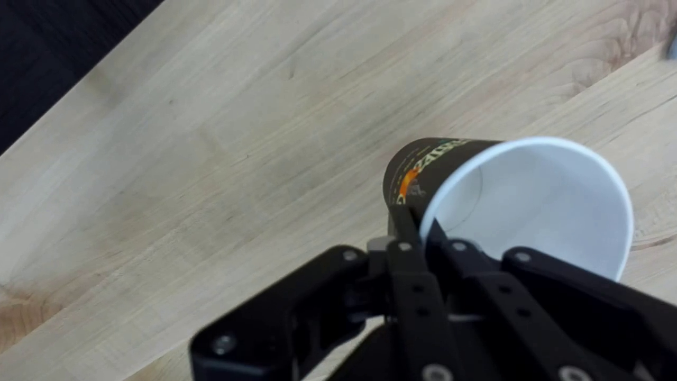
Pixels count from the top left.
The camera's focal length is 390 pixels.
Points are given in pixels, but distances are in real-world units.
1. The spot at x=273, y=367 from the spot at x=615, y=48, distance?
Around 26.8 centimetres.
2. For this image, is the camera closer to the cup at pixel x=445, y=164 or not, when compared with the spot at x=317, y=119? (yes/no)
Yes.
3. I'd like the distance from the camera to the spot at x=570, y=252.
17.0 centimetres from the camera.
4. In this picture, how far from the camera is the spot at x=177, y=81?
I'd say 24.8 centimetres.
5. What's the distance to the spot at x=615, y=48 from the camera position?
23.7 centimetres or so.
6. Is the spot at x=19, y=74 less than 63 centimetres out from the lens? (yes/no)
No.
